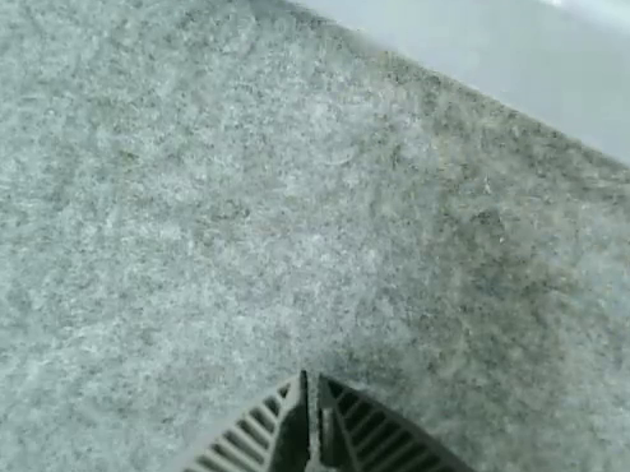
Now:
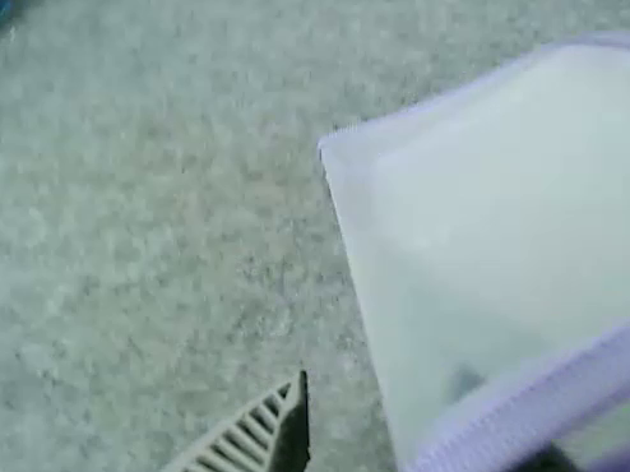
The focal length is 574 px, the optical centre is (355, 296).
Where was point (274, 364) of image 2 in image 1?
[224, 88]
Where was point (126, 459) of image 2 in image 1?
[13, 168]
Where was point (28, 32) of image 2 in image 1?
out of view
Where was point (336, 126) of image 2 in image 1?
out of view
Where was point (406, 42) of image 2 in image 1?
out of view
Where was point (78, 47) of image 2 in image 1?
out of view
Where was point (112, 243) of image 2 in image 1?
out of view
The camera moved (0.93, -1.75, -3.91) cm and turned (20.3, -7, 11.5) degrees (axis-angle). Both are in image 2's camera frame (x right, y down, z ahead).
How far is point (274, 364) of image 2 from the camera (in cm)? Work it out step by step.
In image 1: (224, 88)
Lens distortion: small
Without the rotation = (224, 88) rotated by (-20.3, 7, -11.5) degrees = (285, 322)
Disparity in y = 322 − 364 = -42 px
Pixels from centre = 322 − 296 = 26 px
Depth = (focal length × move down − pixels from centre × move ahead) / disparity = (574 × (-1.75) − 26 × (-3.91)) / (-42) = (-1004.5 − (-101.66)) / (-42) = -902.84 / (-42) = 21.5 cm
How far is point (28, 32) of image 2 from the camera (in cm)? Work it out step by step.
In image 1: out of view, so can't triangulate
Depth by eye ≈ 35.2 cm
